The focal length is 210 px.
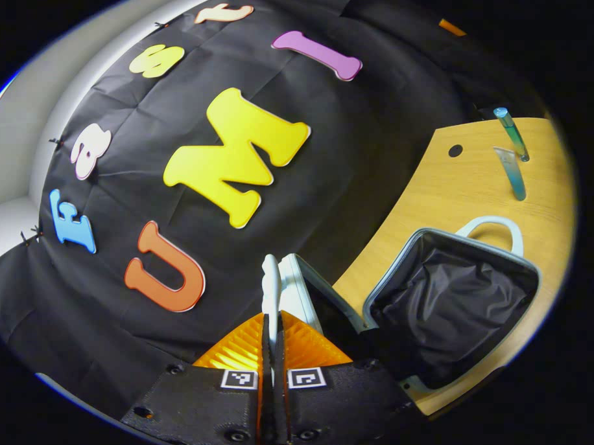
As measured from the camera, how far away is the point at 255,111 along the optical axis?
1.458 ft

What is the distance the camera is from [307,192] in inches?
19.63

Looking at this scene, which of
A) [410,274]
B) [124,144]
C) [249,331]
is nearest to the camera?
[249,331]

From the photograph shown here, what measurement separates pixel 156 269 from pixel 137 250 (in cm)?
9.3

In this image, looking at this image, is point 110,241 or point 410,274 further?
point 110,241

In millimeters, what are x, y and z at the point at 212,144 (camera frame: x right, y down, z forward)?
(-208, -225, 452)

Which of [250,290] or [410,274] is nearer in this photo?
[410,274]

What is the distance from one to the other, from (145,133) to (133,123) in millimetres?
79

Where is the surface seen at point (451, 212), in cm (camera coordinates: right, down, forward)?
(35.8, -2.7, 37.6)

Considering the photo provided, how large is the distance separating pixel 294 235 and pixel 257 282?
18.0cm

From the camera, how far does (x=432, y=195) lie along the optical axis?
0.454m

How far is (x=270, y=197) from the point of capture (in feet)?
1.612

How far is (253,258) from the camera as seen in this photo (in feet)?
1.711

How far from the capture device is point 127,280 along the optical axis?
0.490 metres

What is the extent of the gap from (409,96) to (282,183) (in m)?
0.545

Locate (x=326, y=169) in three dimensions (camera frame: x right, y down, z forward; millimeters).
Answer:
(75, -149, 492)

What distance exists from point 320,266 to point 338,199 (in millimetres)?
211

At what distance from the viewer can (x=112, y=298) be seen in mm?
472

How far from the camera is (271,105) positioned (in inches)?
17.57

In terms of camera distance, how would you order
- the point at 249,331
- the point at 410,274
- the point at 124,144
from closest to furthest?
the point at 249,331 < the point at 410,274 < the point at 124,144

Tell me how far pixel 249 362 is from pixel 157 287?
2.035 feet

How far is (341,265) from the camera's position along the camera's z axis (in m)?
0.562
